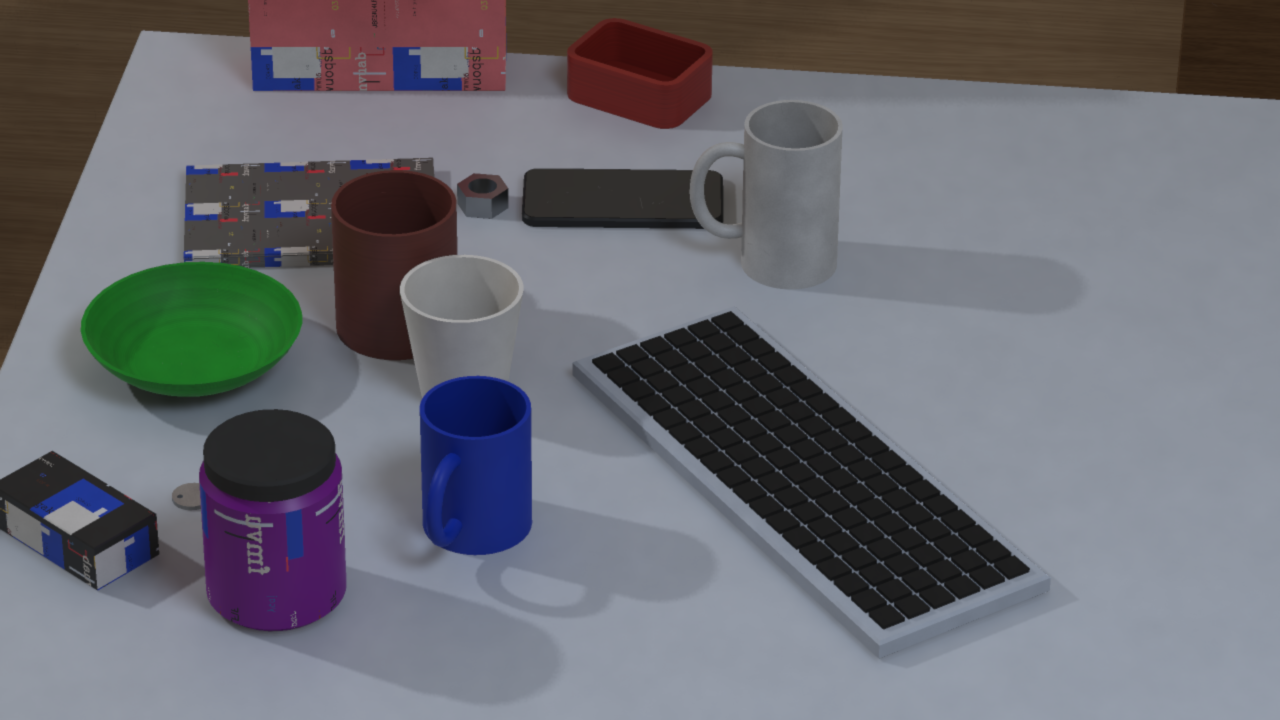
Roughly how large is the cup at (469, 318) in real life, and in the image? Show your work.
True size ≈ 7.5 cm
Edges: (408, 331), (519, 309)
Size in pixels = √((519 − 408)² + (331 − 309)²) = 113 px
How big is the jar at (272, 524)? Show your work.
True size ≈ 13.5 cm
Edges: (267, 409), (277, 630)
Size in pixels = √((277 − 267)² + (630 − 409)²) = 221 px
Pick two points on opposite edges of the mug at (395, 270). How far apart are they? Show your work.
True size ≈ 12.9 cm
Edges: (393, 170), (397, 359)
Size in pixels = √((397 − 393)² + (359 − 170)²) = 189 px
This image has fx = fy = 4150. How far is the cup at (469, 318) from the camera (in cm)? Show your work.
Distance from the camera = focal length × true size ÷ size in pixels = 4150 × 7.5 ÷ 113 = 275.4 cm
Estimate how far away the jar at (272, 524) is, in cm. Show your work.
Distance from the camera = focal length × true size ÷ size in pixels = 4150 × 13.5 ÷ 221 = 253.5 cm
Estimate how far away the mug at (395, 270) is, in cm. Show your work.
Distance from the camera = focal length × true size ÷ size in pixels = 4150 × 12.9 ÷ 189 = 283.3 cm
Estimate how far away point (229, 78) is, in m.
3.10
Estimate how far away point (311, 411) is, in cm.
274.7
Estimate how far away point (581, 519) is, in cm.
265.1
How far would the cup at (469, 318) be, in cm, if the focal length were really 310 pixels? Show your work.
Distance from the camera = focal length × true size ÷ size in pixels = 310 × 7.5 ÷ 113 = 20.6 cm
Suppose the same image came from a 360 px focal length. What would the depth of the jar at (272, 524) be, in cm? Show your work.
Distance from the camera = focal length × true size ÷ size in pixels = 360 × 13.5 ÷ 221 = 22.0 cm
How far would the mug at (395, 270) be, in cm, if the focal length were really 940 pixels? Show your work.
Distance from the camera = focal length × true size ÷ size in pixels = 940 × 12.9 ÷ 189 = 64.2 cm
